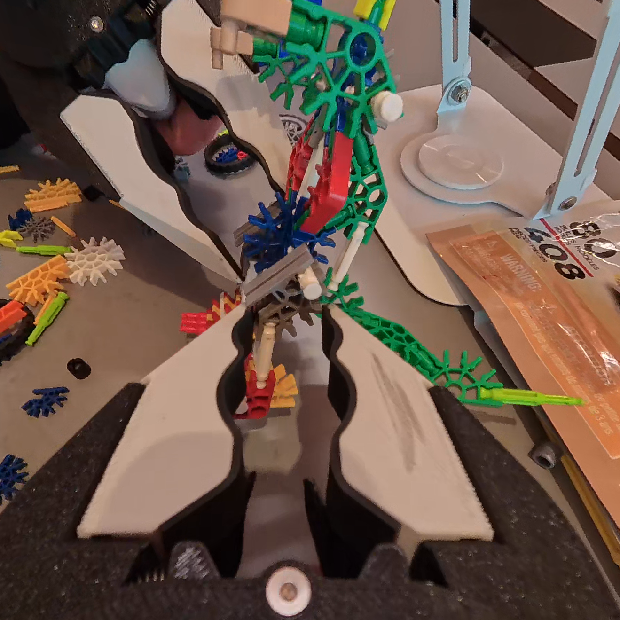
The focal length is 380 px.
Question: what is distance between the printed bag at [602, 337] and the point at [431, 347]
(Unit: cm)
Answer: 8.5

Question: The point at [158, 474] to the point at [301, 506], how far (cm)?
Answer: 11.7

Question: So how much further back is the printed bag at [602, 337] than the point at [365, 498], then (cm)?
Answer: 13.9

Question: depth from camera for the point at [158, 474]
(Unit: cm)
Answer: 6.7

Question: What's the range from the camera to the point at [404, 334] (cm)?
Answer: 18.8

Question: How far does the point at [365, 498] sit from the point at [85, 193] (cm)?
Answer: 29.9

